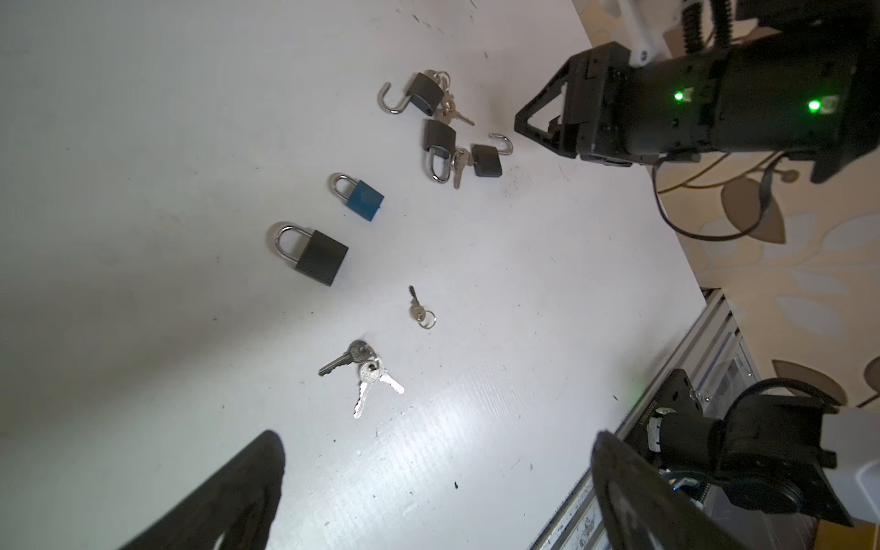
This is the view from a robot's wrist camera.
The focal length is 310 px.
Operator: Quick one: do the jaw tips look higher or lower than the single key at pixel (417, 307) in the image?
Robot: The jaw tips are lower in the image.
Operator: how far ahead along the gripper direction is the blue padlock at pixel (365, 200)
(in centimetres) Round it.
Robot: 19 centimetres forward.
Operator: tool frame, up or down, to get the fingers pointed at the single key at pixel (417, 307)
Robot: Shift down.
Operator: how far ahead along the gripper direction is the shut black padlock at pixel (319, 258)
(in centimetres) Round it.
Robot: 15 centimetres forward.
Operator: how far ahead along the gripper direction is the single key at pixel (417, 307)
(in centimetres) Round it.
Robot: 17 centimetres forward.
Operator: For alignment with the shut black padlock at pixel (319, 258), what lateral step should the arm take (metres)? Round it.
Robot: 0.09 metres left, roughly.
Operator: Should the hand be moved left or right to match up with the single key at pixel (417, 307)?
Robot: From what I can see, left.
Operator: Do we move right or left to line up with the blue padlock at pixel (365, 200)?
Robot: Left.
